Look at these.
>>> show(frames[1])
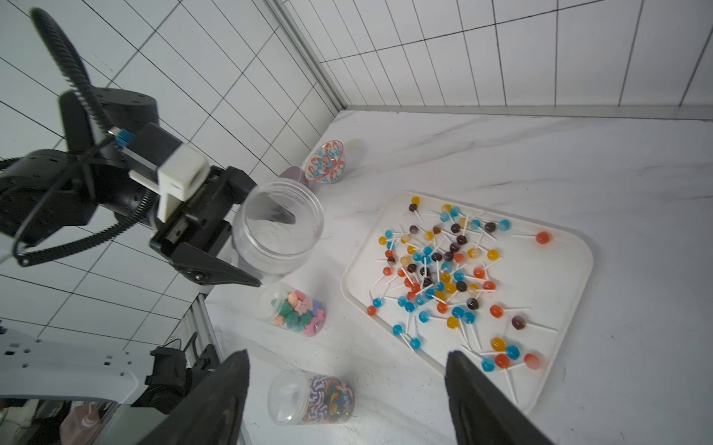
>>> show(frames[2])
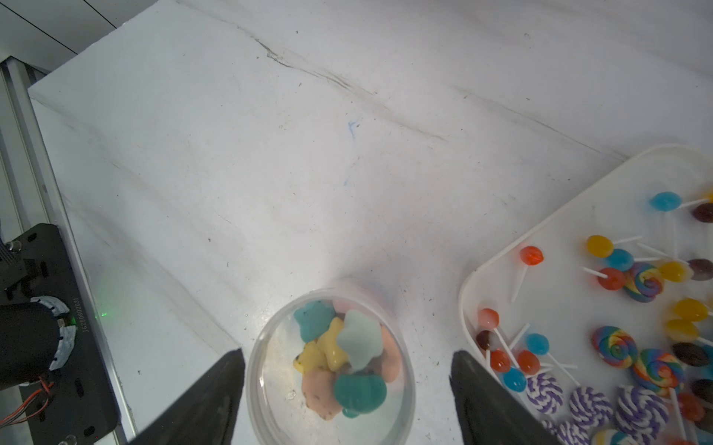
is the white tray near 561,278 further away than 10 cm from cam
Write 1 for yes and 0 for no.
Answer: 1
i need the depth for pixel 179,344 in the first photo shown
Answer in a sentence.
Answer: Pixel 179,344 in the first photo shown has a depth from the camera of 68.6 cm.
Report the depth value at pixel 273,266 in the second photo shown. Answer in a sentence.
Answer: The camera sees pixel 273,266 in the second photo shown at a depth of 22.5 cm.
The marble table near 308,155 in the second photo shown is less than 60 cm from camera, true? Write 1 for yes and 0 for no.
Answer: 1
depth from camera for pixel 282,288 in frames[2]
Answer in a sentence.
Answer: Seen from the camera, pixel 282,288 in frames[2] lies at a depth of 22.1 cm.
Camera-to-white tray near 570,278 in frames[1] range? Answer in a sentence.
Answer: The distance from the camera to the white tray near 570,278 in frames[1] is 29.1 cm.
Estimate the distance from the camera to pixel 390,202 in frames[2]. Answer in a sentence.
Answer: The camera is separated from pixel 390,202 in frames[2] by 22.2 cm.
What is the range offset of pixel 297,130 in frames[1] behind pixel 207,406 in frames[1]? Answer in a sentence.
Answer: With pixel 207,406 in frames[1] set to zero depth, pixel 297,130 in frames[1] sits at 73.7 cm.
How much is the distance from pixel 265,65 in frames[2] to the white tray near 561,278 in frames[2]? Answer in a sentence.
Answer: The actual distance between pixel 265,65 in frames[2] and the white tray near 561,278 in frames[2] is close to 32.2 cm.
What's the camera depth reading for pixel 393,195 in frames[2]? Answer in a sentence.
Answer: Pixel 393,195 in frames[2] is at a depth of 22.3 cm.
